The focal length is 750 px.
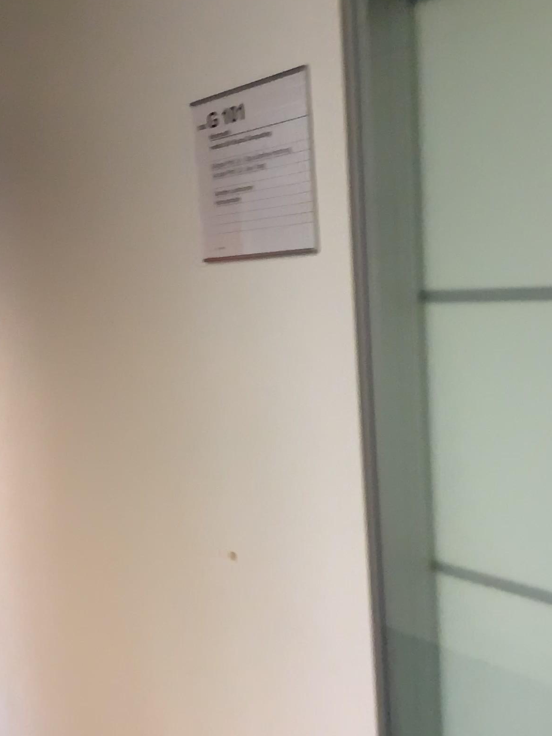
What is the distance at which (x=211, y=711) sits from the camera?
121cm

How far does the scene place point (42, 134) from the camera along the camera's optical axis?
1.33 m

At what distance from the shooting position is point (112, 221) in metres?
1.21

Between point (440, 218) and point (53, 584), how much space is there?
3.63ft

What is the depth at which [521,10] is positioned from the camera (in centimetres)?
81

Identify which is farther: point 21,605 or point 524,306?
point 21,605

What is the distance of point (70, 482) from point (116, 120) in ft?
2.21

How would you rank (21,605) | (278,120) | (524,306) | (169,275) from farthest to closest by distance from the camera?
(21,605)
(169,275)
(278,120)
(524,306)

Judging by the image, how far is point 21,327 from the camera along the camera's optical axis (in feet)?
4.87

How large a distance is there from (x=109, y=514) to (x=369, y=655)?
1.92 feet

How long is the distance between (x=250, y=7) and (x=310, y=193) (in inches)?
9.9

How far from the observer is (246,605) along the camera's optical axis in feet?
3.63

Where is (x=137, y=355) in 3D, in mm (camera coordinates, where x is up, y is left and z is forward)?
(20, 223, 1211)

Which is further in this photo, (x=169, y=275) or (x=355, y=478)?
(x=169, y=275)

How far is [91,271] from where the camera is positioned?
127cm

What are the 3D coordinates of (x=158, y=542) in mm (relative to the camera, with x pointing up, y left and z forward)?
(-288, 194, 1244)

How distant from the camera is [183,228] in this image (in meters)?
1.09

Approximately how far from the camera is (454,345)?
0.92 m

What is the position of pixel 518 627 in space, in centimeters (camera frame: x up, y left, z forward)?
(-31, -29, 92)

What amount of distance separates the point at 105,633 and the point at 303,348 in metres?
0.79

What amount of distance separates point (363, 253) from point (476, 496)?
1.08ft

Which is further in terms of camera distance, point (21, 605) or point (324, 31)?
point (21, 605)

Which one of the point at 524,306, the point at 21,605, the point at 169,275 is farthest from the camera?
the point at 21,605
